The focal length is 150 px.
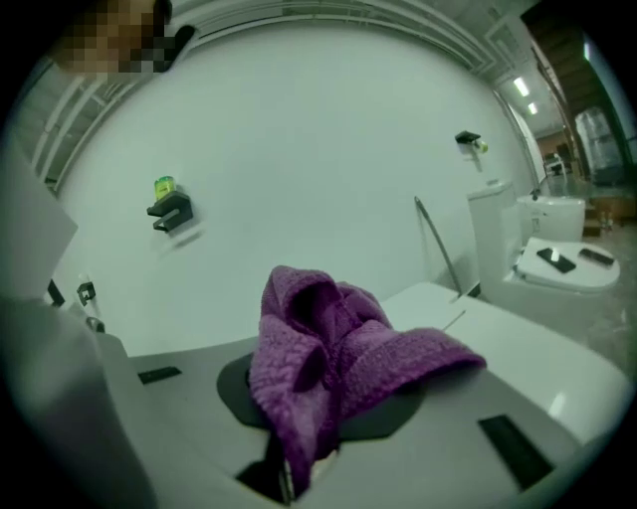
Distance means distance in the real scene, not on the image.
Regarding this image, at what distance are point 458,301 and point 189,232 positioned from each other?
88.9 cm

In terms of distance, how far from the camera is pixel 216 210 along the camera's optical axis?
0.486 meters

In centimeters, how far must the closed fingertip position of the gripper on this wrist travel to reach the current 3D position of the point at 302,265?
44.7

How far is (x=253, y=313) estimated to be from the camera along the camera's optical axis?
1.733 ft

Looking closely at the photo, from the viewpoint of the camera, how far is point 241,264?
0.513 m

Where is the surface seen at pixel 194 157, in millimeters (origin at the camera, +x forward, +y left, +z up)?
(452, 531, 412)

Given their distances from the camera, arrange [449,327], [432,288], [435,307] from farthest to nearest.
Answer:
[432,288], [435,307], [449,327]

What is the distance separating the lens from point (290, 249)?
21.19 inches

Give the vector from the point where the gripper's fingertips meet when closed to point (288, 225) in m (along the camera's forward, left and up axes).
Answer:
(0.426, 0.112, 0.163)

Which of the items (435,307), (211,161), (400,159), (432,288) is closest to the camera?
(435,307)

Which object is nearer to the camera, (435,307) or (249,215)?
(435,307)

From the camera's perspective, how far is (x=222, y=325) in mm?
509

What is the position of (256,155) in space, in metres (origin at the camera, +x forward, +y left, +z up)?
(0.496, 0.252, 0.390)

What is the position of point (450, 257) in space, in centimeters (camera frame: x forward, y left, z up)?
(66.6, -70.0, -1.4)

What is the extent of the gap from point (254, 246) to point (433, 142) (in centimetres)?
108.9

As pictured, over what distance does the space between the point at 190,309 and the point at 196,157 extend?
0.635 metres

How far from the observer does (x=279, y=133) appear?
50.2cm

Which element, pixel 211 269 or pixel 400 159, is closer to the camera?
pixel 211 269

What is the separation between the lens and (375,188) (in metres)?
0.578

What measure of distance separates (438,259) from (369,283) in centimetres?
41.0

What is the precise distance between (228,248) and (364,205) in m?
0.550

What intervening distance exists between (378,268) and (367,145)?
545 mm

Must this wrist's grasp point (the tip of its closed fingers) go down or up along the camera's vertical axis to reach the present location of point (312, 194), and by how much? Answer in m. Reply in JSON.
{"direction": "up", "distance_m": 0.282}

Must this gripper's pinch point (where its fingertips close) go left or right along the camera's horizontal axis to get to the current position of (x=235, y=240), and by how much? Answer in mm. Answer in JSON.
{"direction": "left", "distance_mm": 306}

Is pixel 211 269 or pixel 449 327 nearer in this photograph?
pixel 449 327

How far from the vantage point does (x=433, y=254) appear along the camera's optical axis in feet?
2.115

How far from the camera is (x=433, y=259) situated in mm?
646
